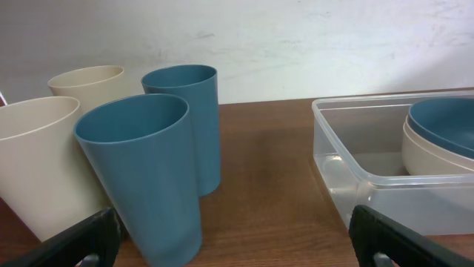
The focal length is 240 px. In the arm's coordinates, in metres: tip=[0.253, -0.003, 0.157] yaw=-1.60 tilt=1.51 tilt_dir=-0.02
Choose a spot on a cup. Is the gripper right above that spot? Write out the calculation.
Cup: pixel (178, 78)
Going straight down, the gripper lands: below the image
Gap right in the image ≈ -0.085 m
Gap up in the image ≈ 0.269 m
Image right, in the arm's axes = (cos(yaw), sin(yaw)) = (cos(-1.60), sin(-1.60)) = (-0.029, -1.000)
Image up, in the arm's axes = (-sin(yaw), cos(yaw)) = (1.000, -0.029)
Move = gap right · image right + gap up · image up = -0.085 · (-0.029, -1.000) + 0.269 · (1.000, -0.029) = (0.271, 0.077) m
Goal = tip + move = (0.253, -0.003) + (0.271, 0.077) = (0.524, 0.074) m
Distance to move = √(0.271² + 0.077²) = 0.282 m
Lined up (within 0.02 m)? 0.282 ≥ 0.02, so no
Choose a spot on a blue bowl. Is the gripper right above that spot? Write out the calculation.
Blue bowl: pixel (440, 116)
Going straight down, the gripper lands: below the image
Gap right in the image ≈ 0.302 m
Gap up in the image ≈ 0.263 m
Image right, in the arm's axes = (cos(yaw), sin(yaw)) = (cos(-1.60), sin(-1.60)) = (-0.029, -1.000)
Image up, in the arm's axes = (-sin(yaw), cos(yaw)) = (1.000, -0.029)
Move = gap right · image right + gap up · image up = 0.302 · (-0.029, -1.000) + 0.263 · (1.000, -0.029) = (0.254, -0.310) m
Goal = tip + move = (0.253, -0.003) + (0.254, -0.310) = (0.507, -0.313) m
Distance to move = √(0.254² + (-0.310)²) = 0.401 m
Lined up (within 0.02 m)? 0.401 ≥ 0.02, so no
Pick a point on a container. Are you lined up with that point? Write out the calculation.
Container: pixel (426, 201)
Going straight down, the gripper lands: below the image
Gap right in the image ≈ 0.179 m
Gap up in the image ≈ 0.103 m
Image right, in the arm's axes = (cos(yaw), sin(yaw)) = (cos(-1.60), sin(-1.60)) = (-0.029, -1.000)
Image up, in the arm's axes = (-sin(yaw), cos(yaw)) = (1.000, -0.029)
Move = gap right · image right + gap up · image up = 0.179 · (-0.029, -1.000) + 0.103 · (1.000, -0.029) = (0.098, -0.182) m
Goal = tip + move = (0.253, -0.003) + (0.098, -0.182) = (0.351, -0.185) m
Distance to move = √(0.098² + (-0.182)²) = 0.207 m
Lined up (within 0.02 m)? 0.207 ≥ 0.02, so no
